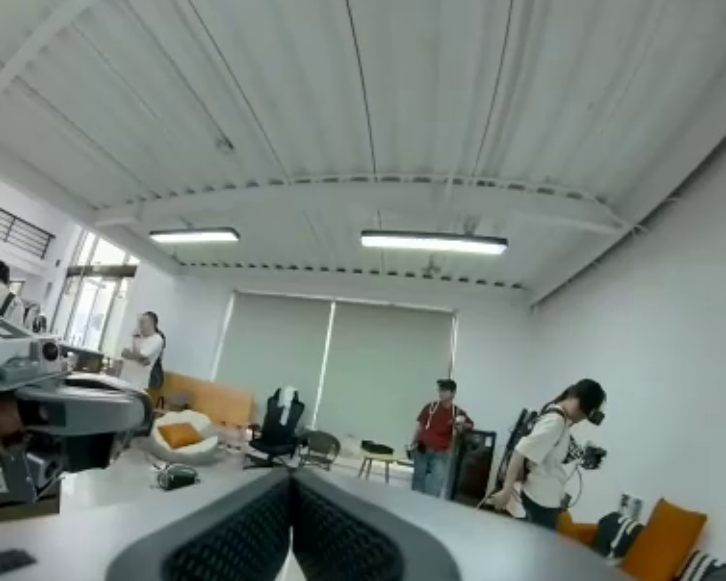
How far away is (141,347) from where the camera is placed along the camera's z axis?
96.91 inches

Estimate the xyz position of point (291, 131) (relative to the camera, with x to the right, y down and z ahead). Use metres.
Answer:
(-0.434, -1.075, 1.821)

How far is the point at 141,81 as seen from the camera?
1297 millimetres

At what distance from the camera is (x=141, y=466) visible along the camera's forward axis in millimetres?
2067

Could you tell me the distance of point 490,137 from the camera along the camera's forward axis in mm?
1733

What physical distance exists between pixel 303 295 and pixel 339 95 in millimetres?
2926

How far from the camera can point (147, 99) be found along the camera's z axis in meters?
1.424

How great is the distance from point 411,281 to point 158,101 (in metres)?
3.375

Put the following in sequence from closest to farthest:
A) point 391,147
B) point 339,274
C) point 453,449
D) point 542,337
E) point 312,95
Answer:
point 312,95 < point 391,147 < point 453,449 < point 542,337 < point 339,274

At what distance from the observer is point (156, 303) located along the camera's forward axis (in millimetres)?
4222

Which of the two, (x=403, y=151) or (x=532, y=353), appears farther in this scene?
(x=532, y=353)

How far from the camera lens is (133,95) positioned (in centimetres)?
137.1

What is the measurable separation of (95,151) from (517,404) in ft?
17.020

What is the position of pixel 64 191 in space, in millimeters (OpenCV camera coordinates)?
(-3190, -1264, 2155)

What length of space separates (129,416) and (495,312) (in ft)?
13.572

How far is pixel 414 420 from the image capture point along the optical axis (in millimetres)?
3554

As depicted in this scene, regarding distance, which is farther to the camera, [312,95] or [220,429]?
[220,429]

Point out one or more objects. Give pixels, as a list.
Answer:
- sofa (661, 547)
